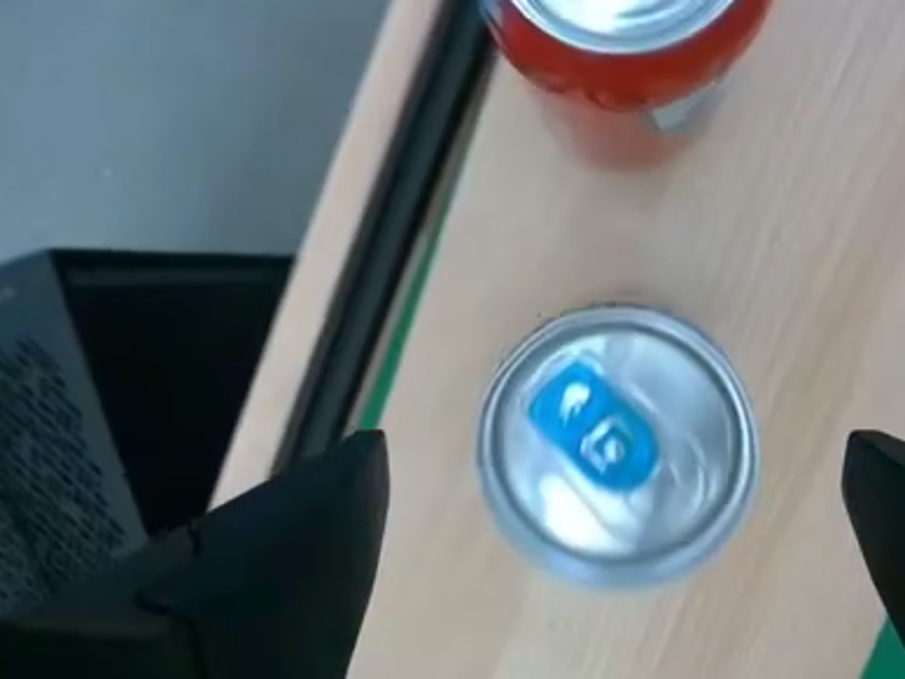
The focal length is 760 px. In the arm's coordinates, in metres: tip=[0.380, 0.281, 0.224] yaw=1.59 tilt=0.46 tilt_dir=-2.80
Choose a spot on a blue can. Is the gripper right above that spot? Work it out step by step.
Blue can: at (616, 444)
Spot straight below the gripper: (633, 448)
Error right in the image ≈ -0.003 m
Error up in the image ≈ 0.000 m
Image right, in the arm's axes = (cos(yaw), sin(yaw)) = (cos(1.59), sin(1.59)) = (-0.019, 1.000)
Image up, in the arm's axes = (-sin(yaw), cos(yaw)) = (-1.000, -0.019)
Move = error right * image right + error up * image up = -0.003 * (-0.019, 1.000) + 0.000 * (-1.000, -0.019) = (0.000, -0.003) m
Target = tip + move = (0.380, 0.281) + (0.000, -0.003) = (0.380, 0.278) m
Distance to move = sqrt(0.000^2 + (-0.003)^2) = 0.003 m
Lined up (within 0.02 m)? 0.003 < 0.02, so yes
